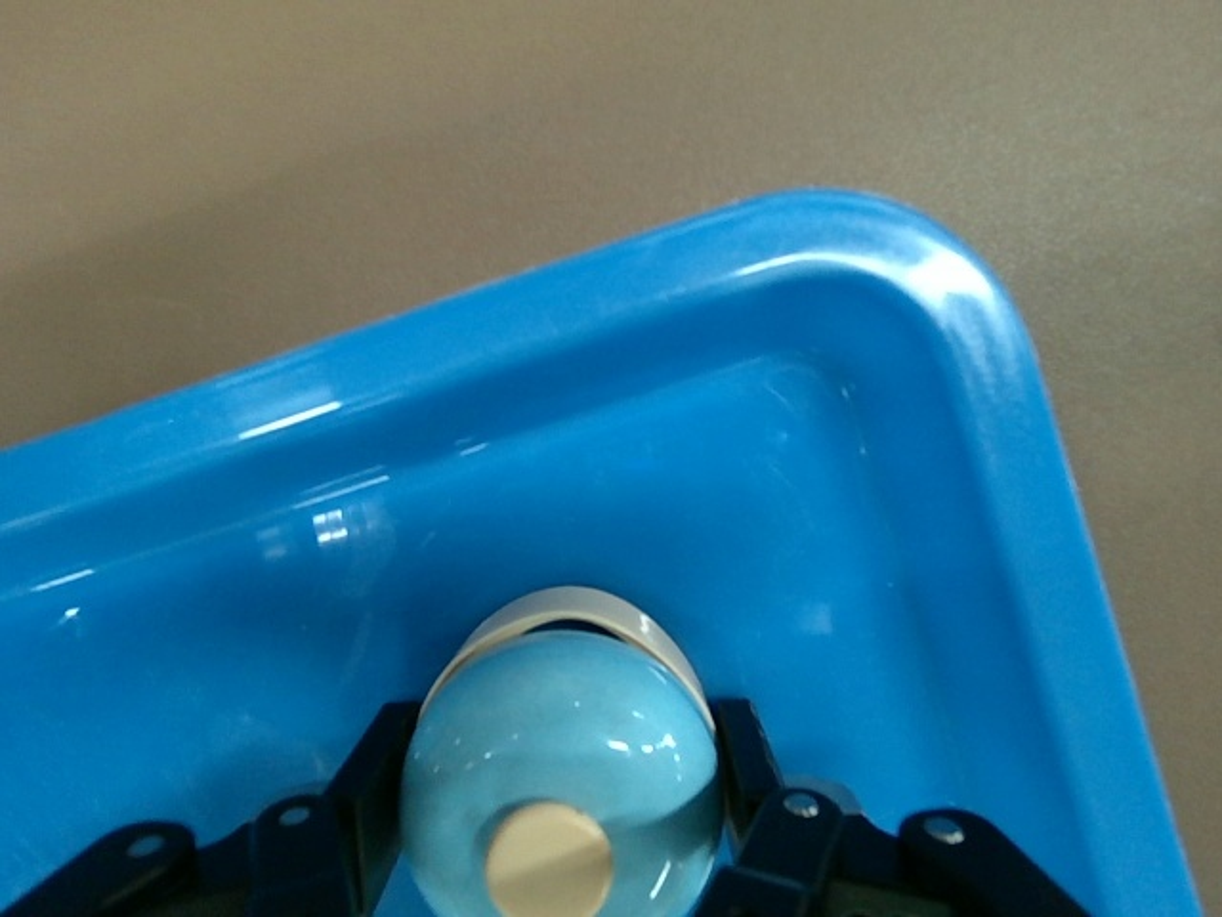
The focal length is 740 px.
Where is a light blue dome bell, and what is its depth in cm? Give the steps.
Location: (564, 765)
Edges: (409, 750), (716, 750)
Apparent span = 716 - 409 = 307 px
Physical span ~ 5.4 cm
Depth = focal length * physical span / apparent span = 740 * 5.4 / 307 = 13.0 cm
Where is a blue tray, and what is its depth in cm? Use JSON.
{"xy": [898, 325], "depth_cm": 12.4}
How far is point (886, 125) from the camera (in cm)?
15.0
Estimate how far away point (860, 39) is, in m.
0.150
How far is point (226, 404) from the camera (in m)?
0.126
